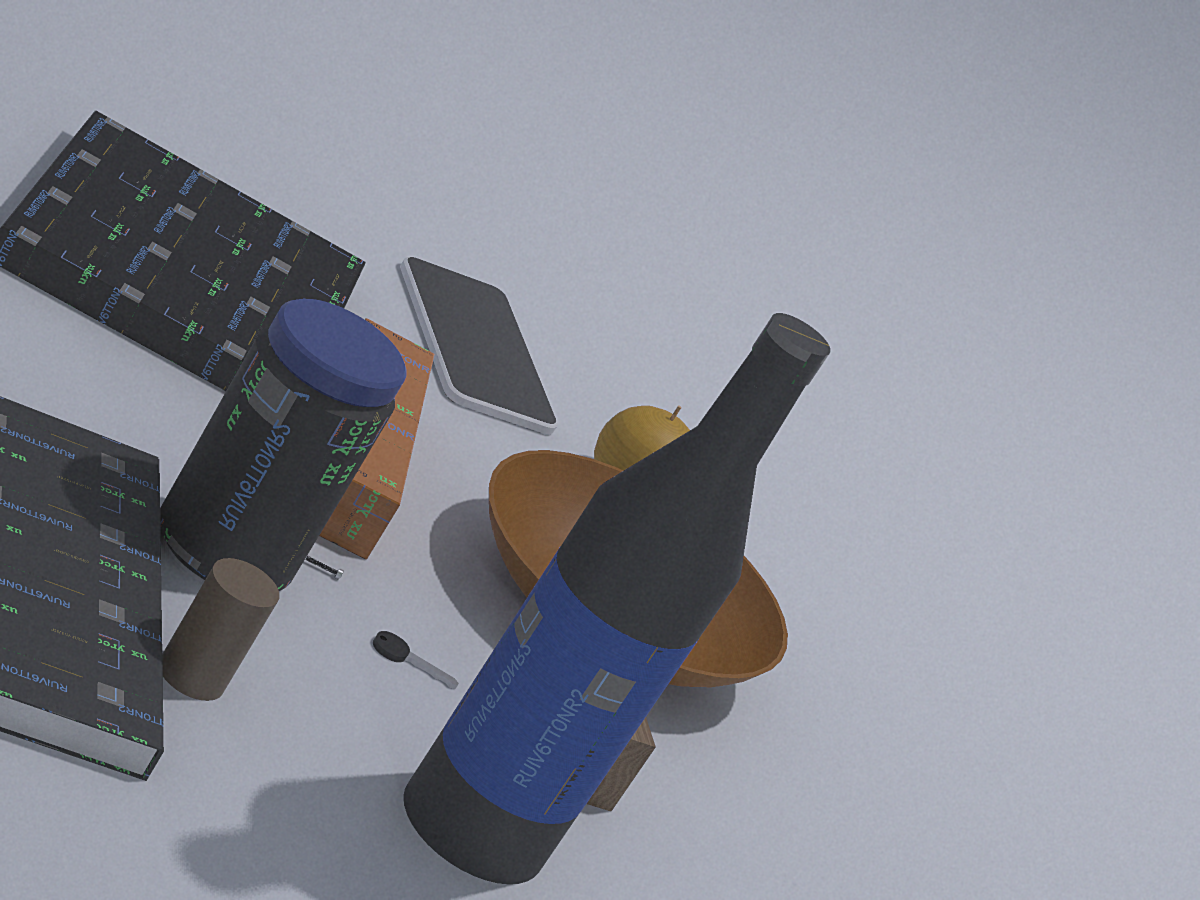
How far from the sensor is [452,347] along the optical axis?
5.855 ft

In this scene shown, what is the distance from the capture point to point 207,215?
1.721m

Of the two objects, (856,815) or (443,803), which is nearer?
(443,803)

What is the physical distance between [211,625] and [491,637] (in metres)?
0.239

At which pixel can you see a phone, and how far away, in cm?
[477,346], 180.4 cm

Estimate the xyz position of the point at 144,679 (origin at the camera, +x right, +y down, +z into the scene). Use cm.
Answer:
(-20.6, 10.4, 131.3)

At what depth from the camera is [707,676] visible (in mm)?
1544

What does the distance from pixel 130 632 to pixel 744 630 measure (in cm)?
43.0

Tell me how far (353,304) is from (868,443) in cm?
42.7

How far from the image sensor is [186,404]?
1575 millimetres

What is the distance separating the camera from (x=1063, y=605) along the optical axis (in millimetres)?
1974

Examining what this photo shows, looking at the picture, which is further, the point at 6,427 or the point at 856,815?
the point at 856,815

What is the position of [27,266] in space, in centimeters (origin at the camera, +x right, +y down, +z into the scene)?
(-31.3, -10.0, 158.8)

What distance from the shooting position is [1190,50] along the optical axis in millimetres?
3567

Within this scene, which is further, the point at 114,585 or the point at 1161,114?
the point at 1161,114

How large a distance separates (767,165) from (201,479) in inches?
41.53

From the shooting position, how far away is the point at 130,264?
5.318 ft

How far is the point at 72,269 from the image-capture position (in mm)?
1586

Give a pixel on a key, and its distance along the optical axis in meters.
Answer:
(402,653), 1.476 meters
